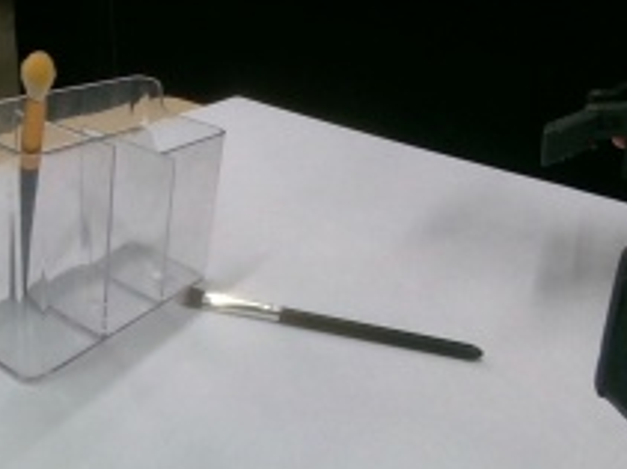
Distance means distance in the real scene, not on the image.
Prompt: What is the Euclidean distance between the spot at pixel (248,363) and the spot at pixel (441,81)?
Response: 1.014 m

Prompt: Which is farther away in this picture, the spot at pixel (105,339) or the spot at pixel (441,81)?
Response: the spot at pixel (441,81)

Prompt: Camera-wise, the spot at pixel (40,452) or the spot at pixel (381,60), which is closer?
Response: the spot at pixel (40,452)

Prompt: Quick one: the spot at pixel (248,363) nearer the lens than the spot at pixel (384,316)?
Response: yes

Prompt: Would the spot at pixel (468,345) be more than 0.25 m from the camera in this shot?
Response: yes

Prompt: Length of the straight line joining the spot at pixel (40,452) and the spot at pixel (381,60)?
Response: 1.133 m

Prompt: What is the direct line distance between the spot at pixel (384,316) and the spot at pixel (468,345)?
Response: 0.046 m

